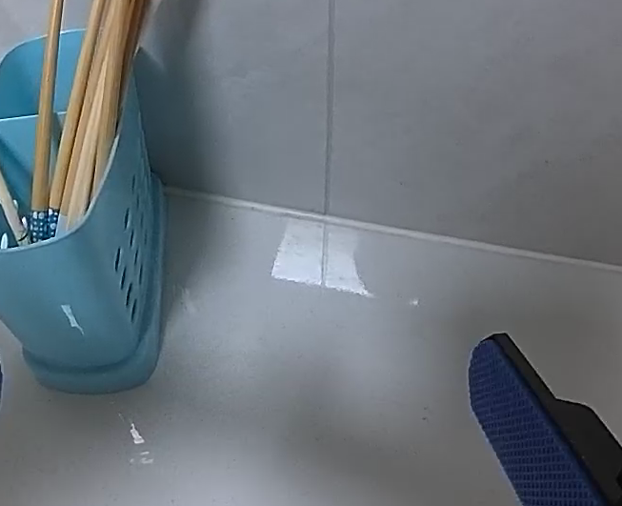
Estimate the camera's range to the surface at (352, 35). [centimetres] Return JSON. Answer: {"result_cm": 27.2}
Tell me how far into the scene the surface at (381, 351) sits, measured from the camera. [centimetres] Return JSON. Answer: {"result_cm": 33.1}
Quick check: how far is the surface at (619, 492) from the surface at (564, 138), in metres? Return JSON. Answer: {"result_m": 0.258}
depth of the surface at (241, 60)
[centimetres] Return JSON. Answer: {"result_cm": 29.8}
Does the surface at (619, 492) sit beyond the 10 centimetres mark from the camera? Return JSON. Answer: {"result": false}
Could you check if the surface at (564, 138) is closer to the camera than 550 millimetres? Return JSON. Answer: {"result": true}
